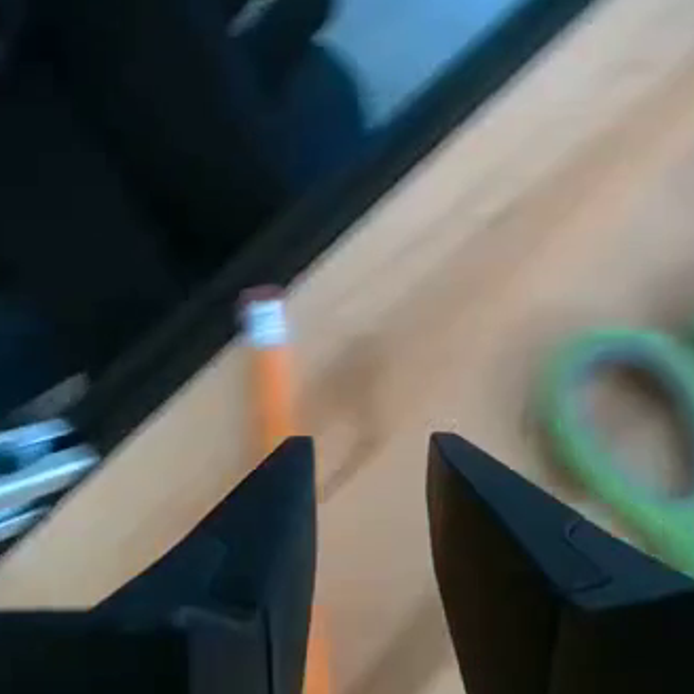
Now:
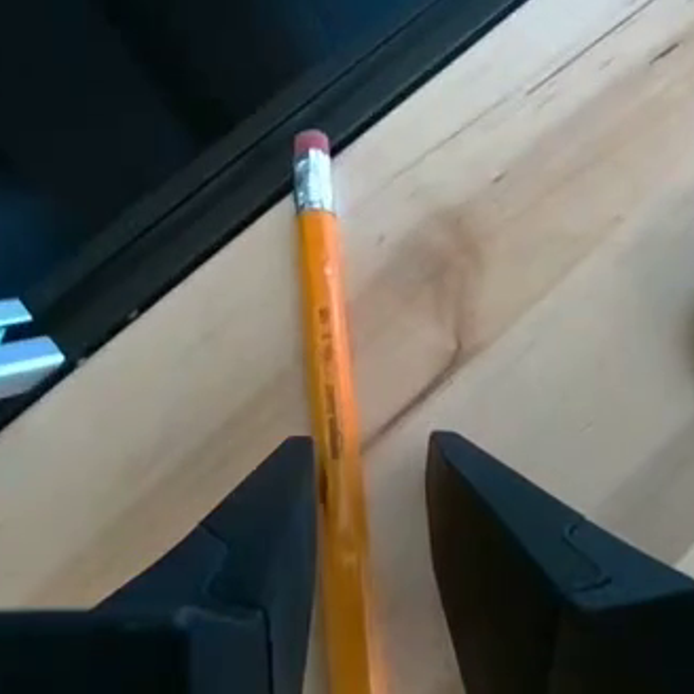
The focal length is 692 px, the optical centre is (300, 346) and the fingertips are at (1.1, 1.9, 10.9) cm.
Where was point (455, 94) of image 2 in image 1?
[358, 252]
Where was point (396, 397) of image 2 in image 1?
[328, 472]
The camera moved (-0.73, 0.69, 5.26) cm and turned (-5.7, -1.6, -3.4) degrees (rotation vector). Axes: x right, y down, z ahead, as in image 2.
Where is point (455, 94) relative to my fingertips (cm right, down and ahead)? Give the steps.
Match in image 1: (358, 252)
Lens distortion: small
Without the rotation = (358, 252) rotated by (5.7, 1.6, 3.4) degrees = (386, 185)
Disparity in y = 185 - 94 = 91 px
Pixels from centre = 185 - 346 = -161 px
Depth = (focal length * move down - pixels from centre * move ahead) / disparity = (692 * 0.69 - (-161) * 5.26) / 91 = (477.48 - (-846.86)) / 91 = 1324.34 / 91 = 14.6 cm
Right of the camera = (x - centre x) * depth / focal length = (455 - 300) * 14.6 / 692 = 3.3 cm
Down from the camera = (y - centre y) * depth / focal length = (94 - 346) * 14.6 / 692 = -5.3 cm
Offset = (right, down, depth) - fingertips = (3.3, -5.3, 14.6) - (1.1, 1.9, 10.9) = (2.2, -7.2, 3.7) cm
Between the fingers? no
